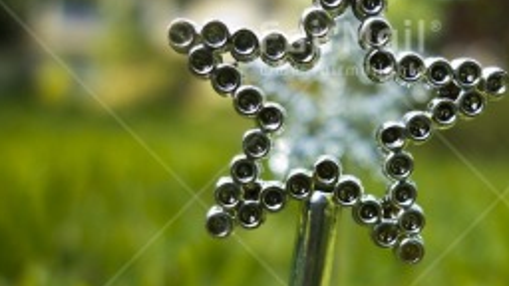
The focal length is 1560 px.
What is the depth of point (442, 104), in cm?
35.0
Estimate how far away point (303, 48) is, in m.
0.337
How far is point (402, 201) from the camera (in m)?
0.346
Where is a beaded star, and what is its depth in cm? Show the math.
Pixel: (376, 66)
Endpoints: (189, 66), (500, 98)
Apparent size = √((500 - 189)² + (98 - 66)²) = 313 px
Actual size ≈ 6.8 cm
Distance from the camera = focal length × actual size / apparent size = 1560 × 6.8 / 313 = 33.9 cm
